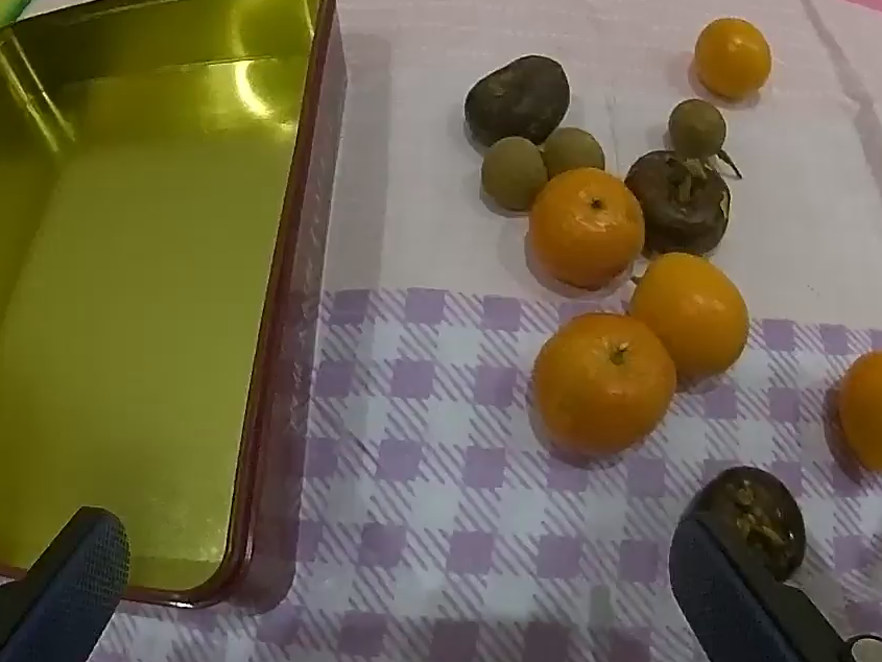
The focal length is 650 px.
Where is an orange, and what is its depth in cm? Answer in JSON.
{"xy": [605, 375], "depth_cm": 17.3}
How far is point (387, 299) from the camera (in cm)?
21.4
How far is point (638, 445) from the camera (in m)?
0.189
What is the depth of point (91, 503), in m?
0.194
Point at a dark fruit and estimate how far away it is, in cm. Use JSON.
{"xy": [525, 97], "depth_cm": 22.5}
